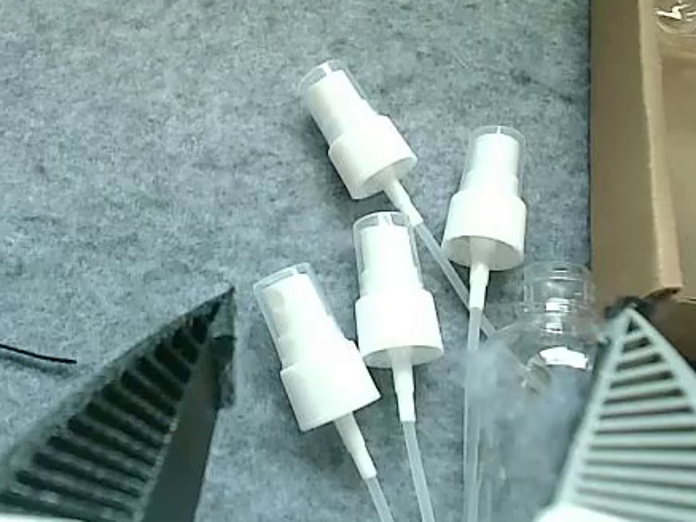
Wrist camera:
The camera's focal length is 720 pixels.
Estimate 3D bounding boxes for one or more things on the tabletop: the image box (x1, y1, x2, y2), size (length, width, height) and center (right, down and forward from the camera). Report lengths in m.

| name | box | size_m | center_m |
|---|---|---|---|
| clear plastic cap | [524, 263, 596, 312] | [0.028, 0.013, 0.030] | [0.058, 0.004, 0.211] |
| clear plastic cap | [354, 212, 422, 296] | [0.023, 0.017, 0.016] | [0.010, -0.001, 0.215] |
| white spray pump | [301, 60, 468, 307] | [0.081, 0.020, 0.020] | [0.009, -0.024, 0.222] |
| clear plastic cap | [460, 126, 524, 196] | [0.031, 0.016, 0.018] | [0.044, -0.032, 0.230] |

